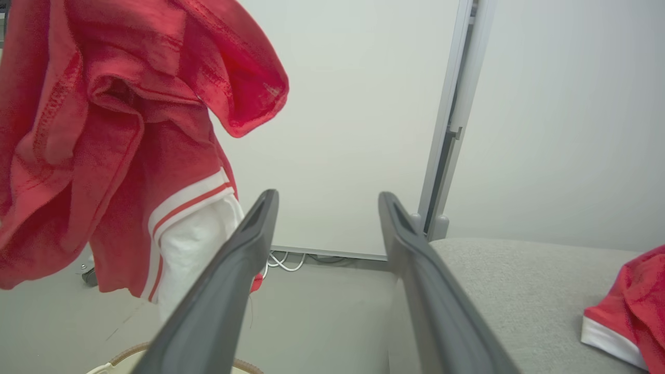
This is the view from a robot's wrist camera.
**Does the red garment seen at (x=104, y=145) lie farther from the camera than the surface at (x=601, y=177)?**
No

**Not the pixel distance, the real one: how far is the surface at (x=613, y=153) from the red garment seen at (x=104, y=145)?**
Approximately 1009 mm

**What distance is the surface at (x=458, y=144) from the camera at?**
Approximately 673 mm

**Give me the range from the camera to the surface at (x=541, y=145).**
Approximately 650 mm

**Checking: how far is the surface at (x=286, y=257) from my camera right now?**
Approximately 915 mm

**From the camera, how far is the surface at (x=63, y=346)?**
Approximately 568 mm

